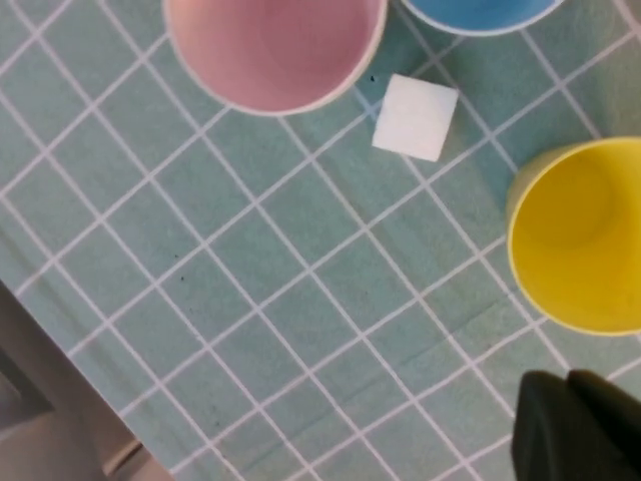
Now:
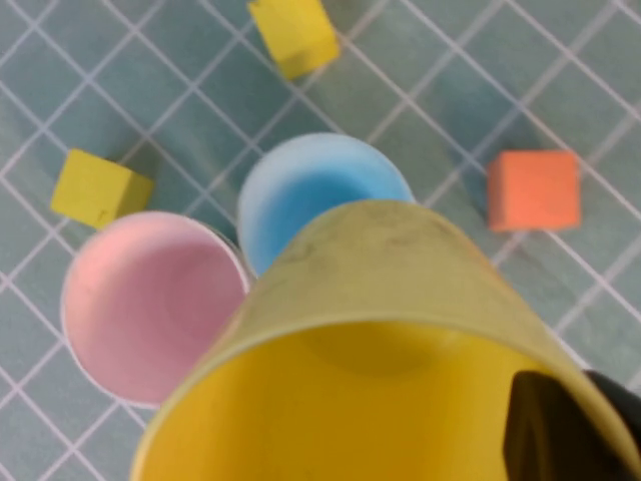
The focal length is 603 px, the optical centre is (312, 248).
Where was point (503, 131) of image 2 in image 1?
out of view
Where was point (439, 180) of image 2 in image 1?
out of view
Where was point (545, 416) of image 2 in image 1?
on the gripper
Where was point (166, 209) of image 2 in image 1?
out of view
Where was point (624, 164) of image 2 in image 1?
out of view
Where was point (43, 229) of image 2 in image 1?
out of view
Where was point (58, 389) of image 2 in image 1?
[139, 119]
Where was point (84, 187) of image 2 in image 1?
out of view
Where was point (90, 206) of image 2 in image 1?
out of view
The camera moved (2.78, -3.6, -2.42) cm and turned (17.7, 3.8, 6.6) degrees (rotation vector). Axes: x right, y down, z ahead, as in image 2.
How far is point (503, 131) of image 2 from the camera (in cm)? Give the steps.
Match in image 1: out of view, so can't triangulate
Depth by eye ~ 33.2 cm
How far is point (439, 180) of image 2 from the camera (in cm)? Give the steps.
Match in image 1: out of view, so can't triangulate
Depth by eye ~ 33.3 cm
